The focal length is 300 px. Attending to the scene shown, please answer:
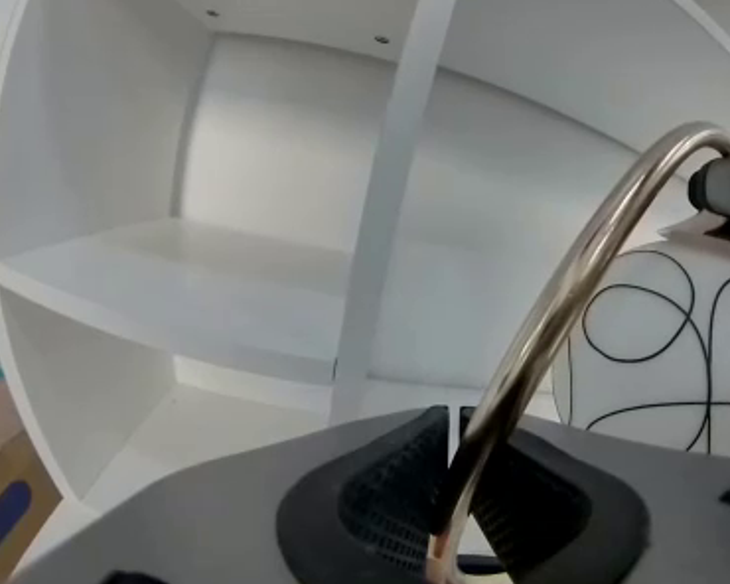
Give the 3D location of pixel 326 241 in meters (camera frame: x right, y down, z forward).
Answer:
(-0.047, -0.060, 0.362)

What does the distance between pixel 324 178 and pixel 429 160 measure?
12.4cm

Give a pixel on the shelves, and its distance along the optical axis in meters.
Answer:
(174,281), 0.196 meters

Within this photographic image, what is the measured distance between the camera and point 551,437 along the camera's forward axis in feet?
0.235

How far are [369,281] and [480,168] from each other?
28.0 centimetres

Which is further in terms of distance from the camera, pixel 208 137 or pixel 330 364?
pixel 208 137

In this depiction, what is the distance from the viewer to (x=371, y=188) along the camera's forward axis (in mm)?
114

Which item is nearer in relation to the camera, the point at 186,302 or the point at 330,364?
the point at 330,364

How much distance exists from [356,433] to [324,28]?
334mm

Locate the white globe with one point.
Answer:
(687, 348)

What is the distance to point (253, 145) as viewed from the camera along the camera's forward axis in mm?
330

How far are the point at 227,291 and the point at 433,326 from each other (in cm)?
27.2

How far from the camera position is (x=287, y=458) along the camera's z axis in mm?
77

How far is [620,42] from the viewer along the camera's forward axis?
11.8 cm

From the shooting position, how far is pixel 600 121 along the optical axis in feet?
0.838

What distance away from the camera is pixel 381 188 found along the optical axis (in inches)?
4.45

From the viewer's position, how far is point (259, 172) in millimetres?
341

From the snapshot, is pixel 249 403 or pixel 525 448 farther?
pixel 249 403

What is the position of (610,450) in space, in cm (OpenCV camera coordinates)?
(6.1, 4.5, 5.7)
